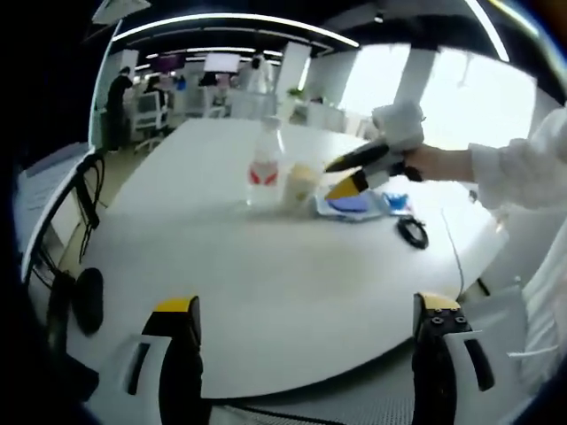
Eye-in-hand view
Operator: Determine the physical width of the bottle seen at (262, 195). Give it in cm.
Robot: 4.7
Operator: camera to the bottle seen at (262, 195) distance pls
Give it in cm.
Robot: 32.8
